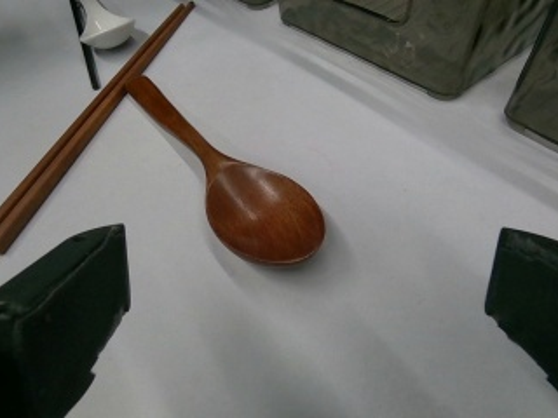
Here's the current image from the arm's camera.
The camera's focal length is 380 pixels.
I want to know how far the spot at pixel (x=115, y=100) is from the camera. 23.7 centimeters
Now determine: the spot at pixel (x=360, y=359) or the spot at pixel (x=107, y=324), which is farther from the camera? The spot at pixel (x=360, y=359)
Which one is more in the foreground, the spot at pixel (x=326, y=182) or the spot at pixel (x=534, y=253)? The spot at pixel (x=534, y=253)
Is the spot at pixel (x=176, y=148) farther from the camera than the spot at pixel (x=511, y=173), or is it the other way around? The spot at pixel (x=176, y=148)
